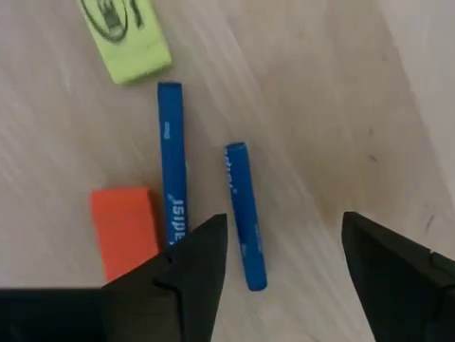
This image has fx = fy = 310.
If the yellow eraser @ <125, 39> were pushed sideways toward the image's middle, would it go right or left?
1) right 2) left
1
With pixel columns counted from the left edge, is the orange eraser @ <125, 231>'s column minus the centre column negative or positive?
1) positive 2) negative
2
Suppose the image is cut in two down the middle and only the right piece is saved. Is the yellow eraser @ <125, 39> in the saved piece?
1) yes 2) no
2
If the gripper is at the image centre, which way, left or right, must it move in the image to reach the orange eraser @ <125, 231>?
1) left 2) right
1
